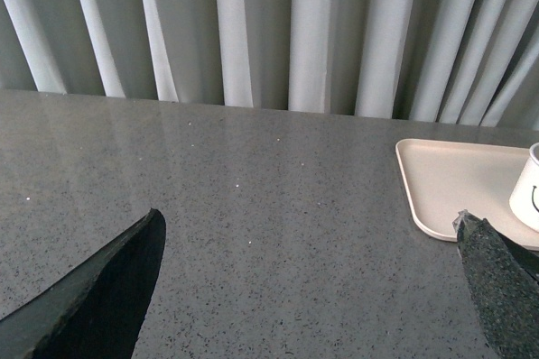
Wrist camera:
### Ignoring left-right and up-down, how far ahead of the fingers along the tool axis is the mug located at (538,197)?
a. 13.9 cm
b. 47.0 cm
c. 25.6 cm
c. 25.6 cm

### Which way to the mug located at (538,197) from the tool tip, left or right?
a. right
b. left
a. right

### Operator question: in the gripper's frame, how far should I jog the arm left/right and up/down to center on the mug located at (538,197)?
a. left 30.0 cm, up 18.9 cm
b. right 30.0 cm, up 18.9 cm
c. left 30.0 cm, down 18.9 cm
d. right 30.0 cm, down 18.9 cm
d. right 30.0 cm, down 18.9 cm

